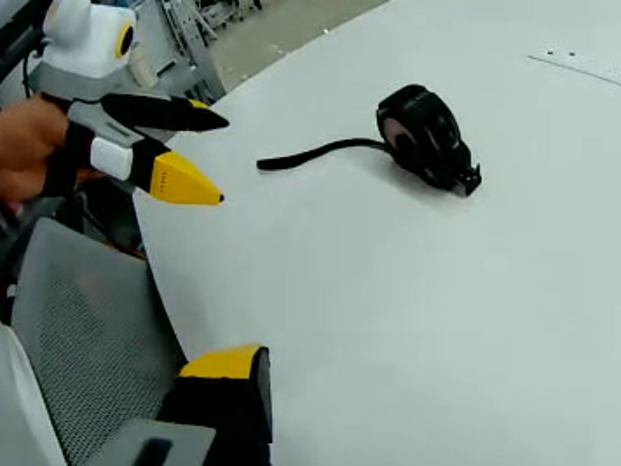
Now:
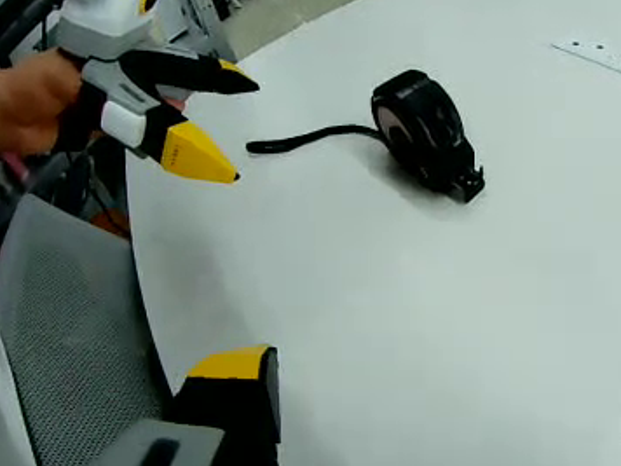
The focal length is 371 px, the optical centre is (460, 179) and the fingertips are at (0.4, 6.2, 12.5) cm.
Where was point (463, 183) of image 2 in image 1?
[463, 179]
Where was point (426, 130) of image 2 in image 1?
[430, 135]
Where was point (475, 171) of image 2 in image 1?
[472, 168]
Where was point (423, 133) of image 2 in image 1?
[427, 138]
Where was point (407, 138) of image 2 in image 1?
[413, 143]
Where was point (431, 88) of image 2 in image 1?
[431, 98]
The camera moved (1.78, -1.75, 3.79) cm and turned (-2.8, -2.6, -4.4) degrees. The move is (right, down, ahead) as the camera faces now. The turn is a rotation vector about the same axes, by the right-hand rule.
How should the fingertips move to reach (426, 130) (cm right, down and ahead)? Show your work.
Match in image 1: (430, 135)
Lens distortion: small
Corrected for the turn = (430, 135) rotated by (2.8, 2.6, 4.4) degrees = (451, 115)
Shift in x = 451 - 426 = 25 px
Pixels from centre = 451 - 460 = -9 px
Depth = (focal length × move right - pixels from centre × move ahead) / shift = (371 × 1.78 - (-9) × 3.79) / 25 = (660.38 - (-34.11)) / 25 = 694.49 / 25 = 27.8 cm
Right of the camera = (x - centre x) × depth / focal length = (426 - 460) × 27.8 / 371 = -2.5 cm
Down from the camera = (y - centre y) × depth / focal length = (130 - 179) × 27.8 / 371 = -3.7 cm
Offset = (right, down, depth) - fingertips = (-2.5, -3.7, 27.8) - (0.4, 6.2, 12.5) = (-2.9, -9.9, 15.3) cm
Would the fingertips close on that exact spot? no
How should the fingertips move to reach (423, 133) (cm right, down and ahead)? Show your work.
Match in image 1: (427, 138)
Lens distortion: small
Corrected for the turn = (427, 138) rotated by (2.8, 2.6, 4.4) degrees = (448, 118)
Shift in x = 448 - 423 = 25 px
Pixels from centre = 448 - 460 = -12 px
Depth = (focal length × move right - pixels from centre × move ahead) / shift = (371 × 1.78 - (-12) × 3.79) / 25 = (660.38 - (-45.48)) / 25 = 705.86 / 25 = 28.2 cm
Right of the camera = (x - centre x) × depth / focal length = (423 - 460) × 28.2 / 371 = -2.8 cm
Down from the camera = (y - centre y) × depth / focal length = (133 - 179) × 28.2 / 371 = -3.5 cm
Offset = (right, down, depth) - fingertips = (-2.8, -3.5, 28.2) - (0.4, 6.2, 12.5) = (-3.2, -9.7, 15.7) cm
Would the fingertips close on that exact spot? no
